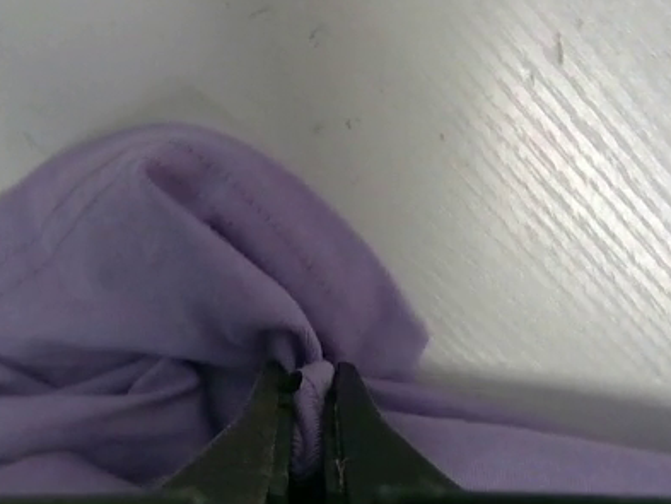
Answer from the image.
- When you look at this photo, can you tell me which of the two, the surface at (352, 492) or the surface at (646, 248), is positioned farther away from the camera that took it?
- The surface at (646, 248).
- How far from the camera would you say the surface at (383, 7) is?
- 13.2 cm.
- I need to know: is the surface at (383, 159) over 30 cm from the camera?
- Nope.
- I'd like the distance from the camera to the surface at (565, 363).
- 15.3 cm.
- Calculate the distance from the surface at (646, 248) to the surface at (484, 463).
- 5.8 cm.
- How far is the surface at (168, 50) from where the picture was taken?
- 13.8 cm.
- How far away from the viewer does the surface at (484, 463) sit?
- 14.9 cm.
